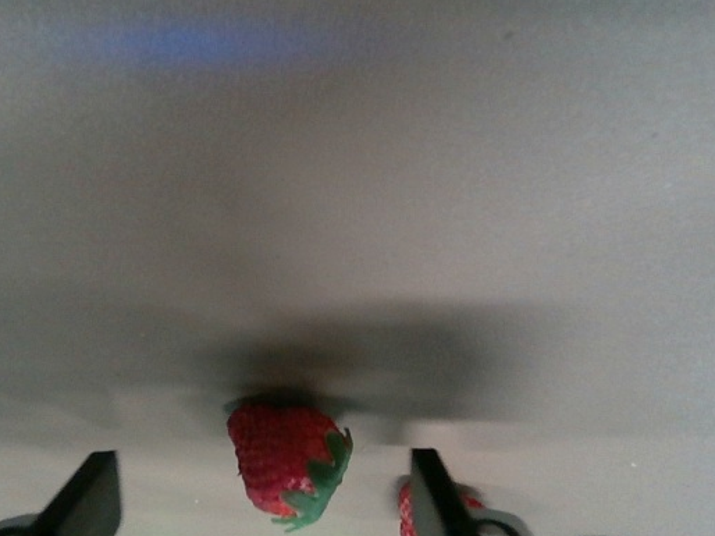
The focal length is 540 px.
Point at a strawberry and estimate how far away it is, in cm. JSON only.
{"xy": [292, 451], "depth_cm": 14.4}
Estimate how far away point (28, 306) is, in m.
0.143
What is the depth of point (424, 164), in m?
0.105
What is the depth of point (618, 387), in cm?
14.1
